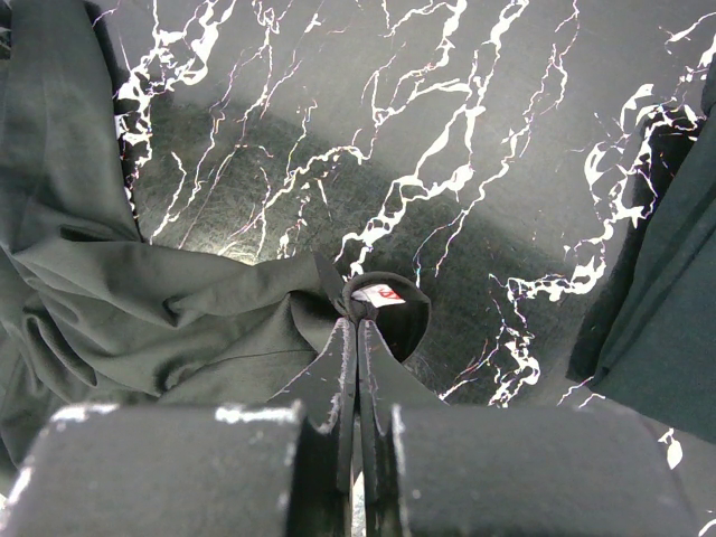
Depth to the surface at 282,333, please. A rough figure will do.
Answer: The camera depth at the surface at 282,333 is 28 centimeters.
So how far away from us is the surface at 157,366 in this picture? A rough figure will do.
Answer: The camera depth at the surface at 157,366 is 30 centimeters.
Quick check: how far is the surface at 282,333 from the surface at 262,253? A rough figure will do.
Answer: A string stretched from the surface at 282,333 to the surface at 262,253 would measure 7 centimeters.
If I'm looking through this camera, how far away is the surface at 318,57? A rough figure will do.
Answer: The depth of the surface at 318,57 is 32 centimeters.
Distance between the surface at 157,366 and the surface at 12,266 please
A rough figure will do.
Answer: Straight-line distance, the surface at 157,366 to the surface at 12,266: 14 centimeters.
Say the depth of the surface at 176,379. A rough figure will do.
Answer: The surface at 176,379 has a depth from the camera of 30 centimeters.
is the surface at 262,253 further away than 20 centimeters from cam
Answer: yep
